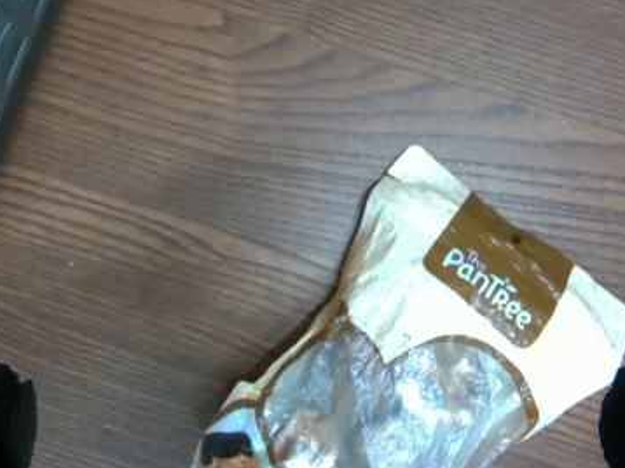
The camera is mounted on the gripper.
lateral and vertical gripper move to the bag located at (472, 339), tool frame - 0.088 metres to the right, then 0.118 metres down
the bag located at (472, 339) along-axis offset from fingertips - 0.155 metres
